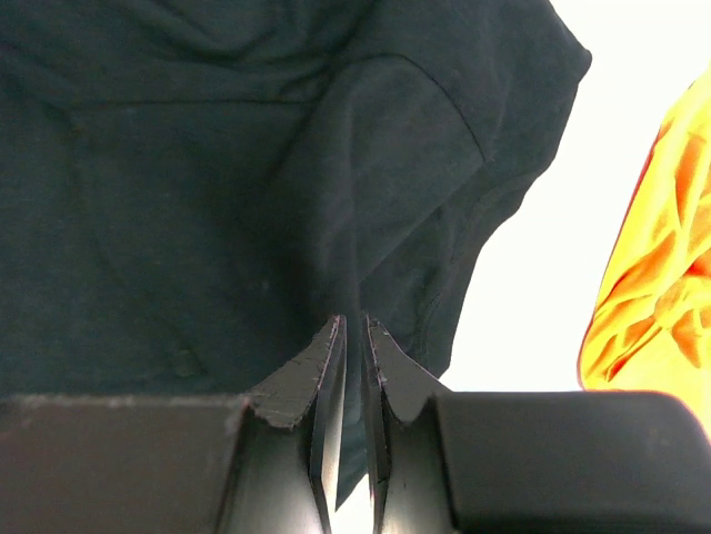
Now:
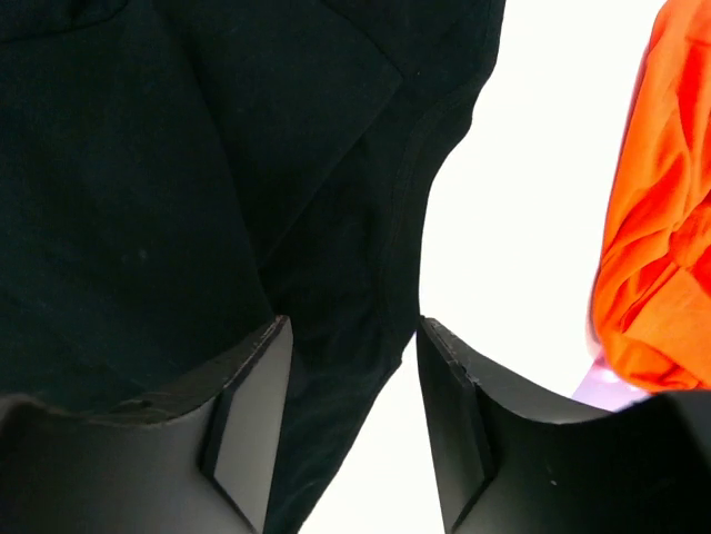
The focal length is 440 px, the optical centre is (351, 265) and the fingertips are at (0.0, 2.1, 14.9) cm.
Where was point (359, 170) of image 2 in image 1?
[432, 232]
